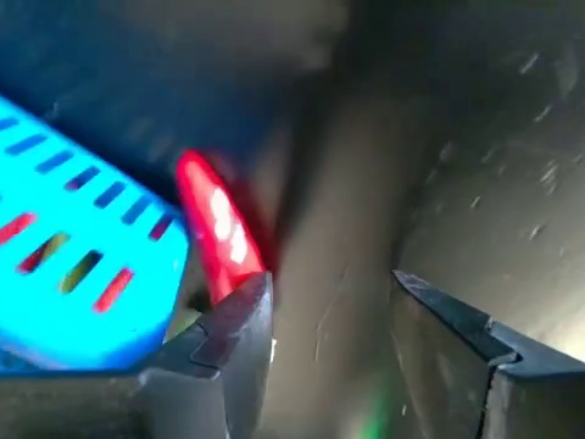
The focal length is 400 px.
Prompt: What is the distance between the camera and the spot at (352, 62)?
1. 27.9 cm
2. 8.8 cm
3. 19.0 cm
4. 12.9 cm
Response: 2. 8.8 cm

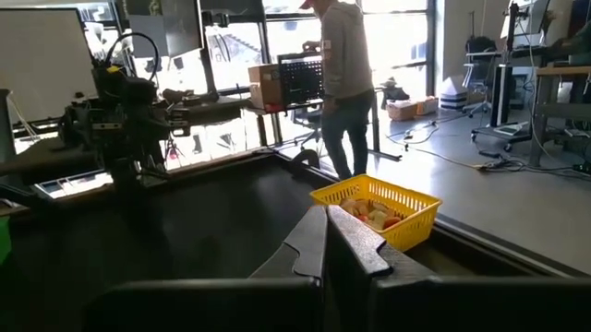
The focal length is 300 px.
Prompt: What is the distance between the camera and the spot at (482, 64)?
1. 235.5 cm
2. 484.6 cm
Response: 2. 484.6 cm

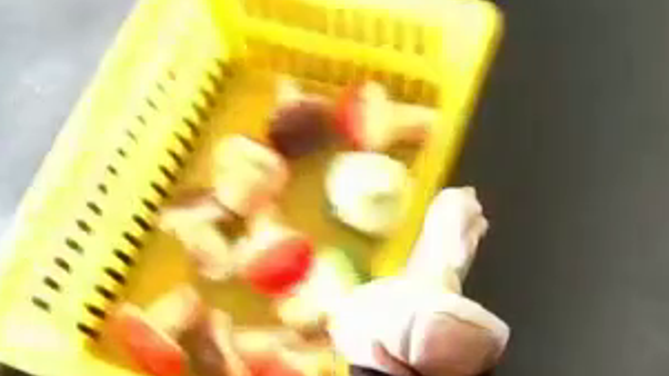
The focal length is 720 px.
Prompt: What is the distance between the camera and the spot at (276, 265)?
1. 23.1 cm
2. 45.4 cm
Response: 1. 23.1 cm

